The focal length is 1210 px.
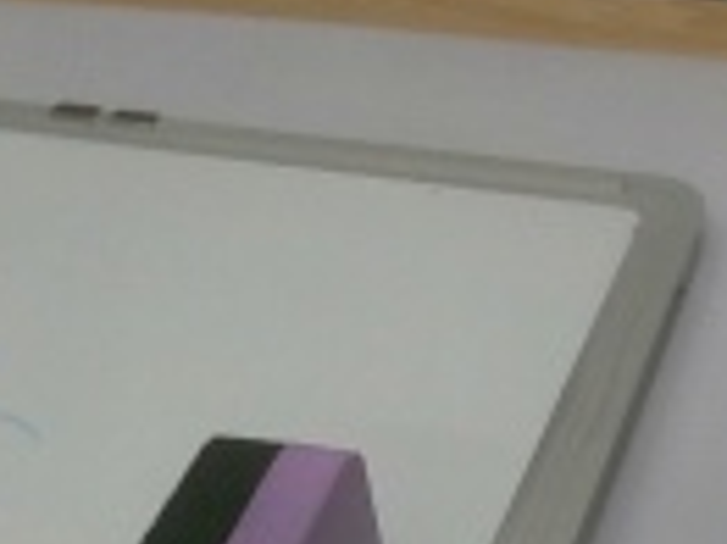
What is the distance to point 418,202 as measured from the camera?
372 millimetres

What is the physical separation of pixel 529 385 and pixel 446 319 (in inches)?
1.40

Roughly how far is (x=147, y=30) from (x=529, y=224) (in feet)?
0.761

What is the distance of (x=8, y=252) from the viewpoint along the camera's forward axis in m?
0.375

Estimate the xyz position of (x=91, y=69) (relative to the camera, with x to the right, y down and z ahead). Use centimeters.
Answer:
(-10.9, -8.0, 49.2)

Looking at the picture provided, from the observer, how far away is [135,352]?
329mm

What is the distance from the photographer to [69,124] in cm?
43.6

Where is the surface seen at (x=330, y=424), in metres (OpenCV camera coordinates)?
(-0.008, 0.038, 0.297)

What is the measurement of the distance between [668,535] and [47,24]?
37.9 cm

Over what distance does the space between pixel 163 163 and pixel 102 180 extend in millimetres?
21

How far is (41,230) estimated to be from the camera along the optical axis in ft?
1.262

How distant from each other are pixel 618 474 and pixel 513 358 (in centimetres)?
4.5

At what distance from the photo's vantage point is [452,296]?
0.332m

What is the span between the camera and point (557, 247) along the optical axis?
13.61 inches

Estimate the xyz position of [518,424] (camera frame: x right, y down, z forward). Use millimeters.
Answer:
(38, 37, 289)

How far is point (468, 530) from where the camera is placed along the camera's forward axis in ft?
0.865

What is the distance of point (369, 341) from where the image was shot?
1.051 feet
